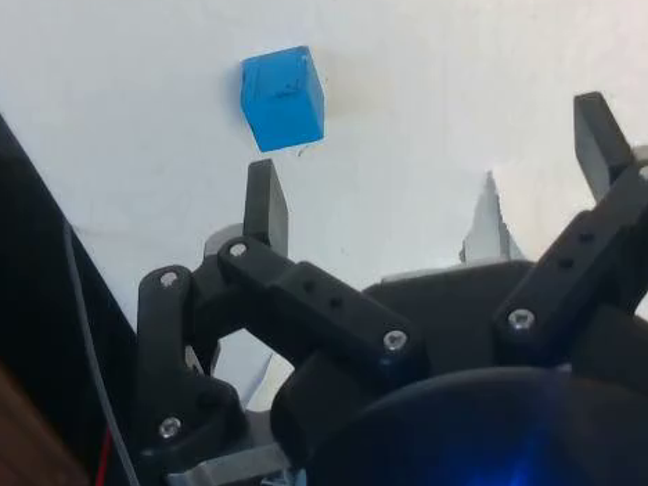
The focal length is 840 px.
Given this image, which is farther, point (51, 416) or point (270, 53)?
point (51, 416)

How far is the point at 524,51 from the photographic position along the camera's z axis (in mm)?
614

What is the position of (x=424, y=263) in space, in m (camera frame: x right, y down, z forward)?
(0.093, 0.019, 0.781)

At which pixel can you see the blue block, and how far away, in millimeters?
[284, 97], 588 millimeters

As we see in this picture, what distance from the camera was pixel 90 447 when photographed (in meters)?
1.216

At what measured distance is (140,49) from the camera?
0.612 m

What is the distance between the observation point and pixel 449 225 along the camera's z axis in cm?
74.3

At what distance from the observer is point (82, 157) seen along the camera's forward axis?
688mm

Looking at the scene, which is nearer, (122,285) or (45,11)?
(45,11)

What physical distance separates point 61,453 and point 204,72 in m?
0.660

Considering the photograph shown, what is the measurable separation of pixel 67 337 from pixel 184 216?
93.8 centimetres

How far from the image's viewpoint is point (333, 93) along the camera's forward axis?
640mm

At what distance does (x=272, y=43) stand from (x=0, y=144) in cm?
123.1

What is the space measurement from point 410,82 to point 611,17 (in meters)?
0.142

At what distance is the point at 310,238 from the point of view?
758 millimetres

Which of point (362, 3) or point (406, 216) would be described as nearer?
point (362, 3)

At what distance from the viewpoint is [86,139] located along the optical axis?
67.4 centimetres

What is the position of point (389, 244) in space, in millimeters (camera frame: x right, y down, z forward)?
(59, 1, 763)
